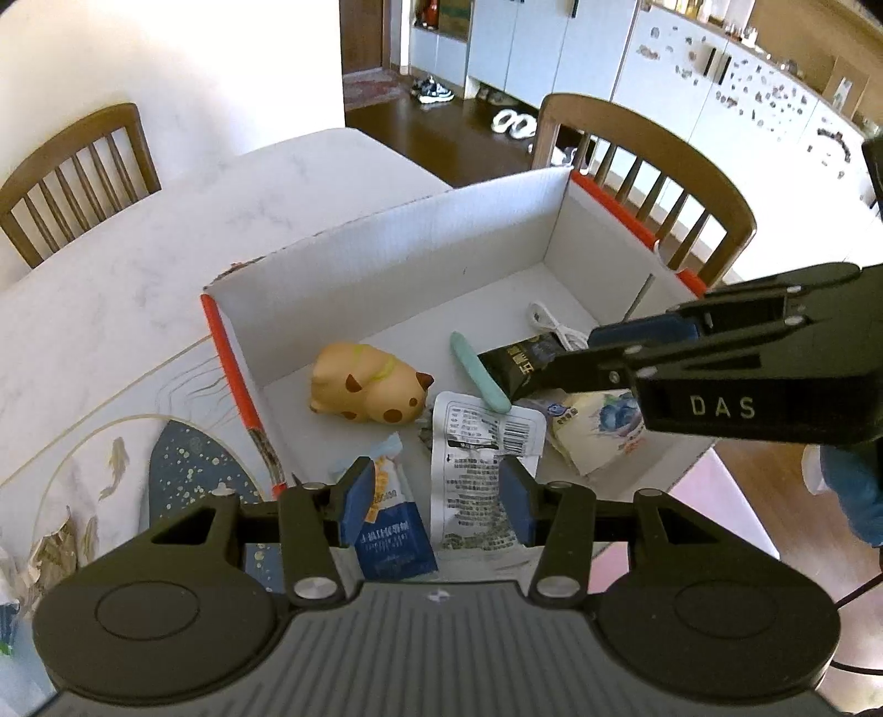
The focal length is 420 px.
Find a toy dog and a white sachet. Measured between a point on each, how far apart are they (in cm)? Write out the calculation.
Toy dog: pixel (367, 384), depth ≈ 24.8 cm
White sachet: pixel (480, 469), depth ≈ 23.1 cm
Offset in the image plane ≈ 8.3 cm
Depth offset = 24.8 − 23.1 = 1.7 cm
Distance = √(offset in the image plane² + depth offset²) = √(8.3² + 1.7²) = 8.5 cm
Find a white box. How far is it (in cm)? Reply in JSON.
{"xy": [387, 260], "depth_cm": 26.4}
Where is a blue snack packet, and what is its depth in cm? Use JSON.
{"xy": [395, 538], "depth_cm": 22.0}
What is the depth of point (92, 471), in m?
0.237
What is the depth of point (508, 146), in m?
1.945
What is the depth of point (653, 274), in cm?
26.0
